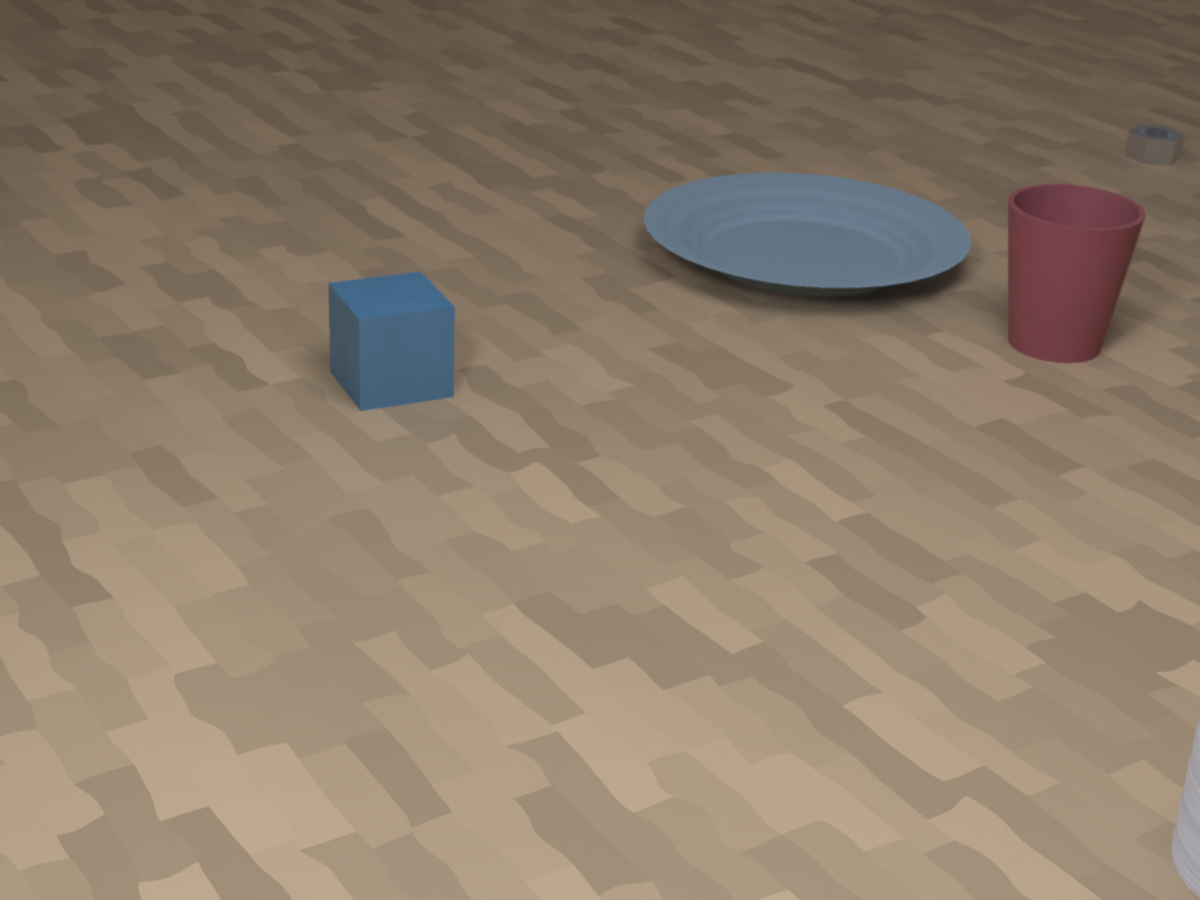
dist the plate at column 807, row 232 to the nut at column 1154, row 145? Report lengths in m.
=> 0.295 m
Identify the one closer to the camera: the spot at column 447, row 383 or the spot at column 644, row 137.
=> the spot at column 447, row 383
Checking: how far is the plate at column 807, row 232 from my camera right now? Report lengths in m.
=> 1.140 m
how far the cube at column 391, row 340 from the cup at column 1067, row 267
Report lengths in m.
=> 0.335 m
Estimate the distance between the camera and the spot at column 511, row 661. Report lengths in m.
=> 0.729 m
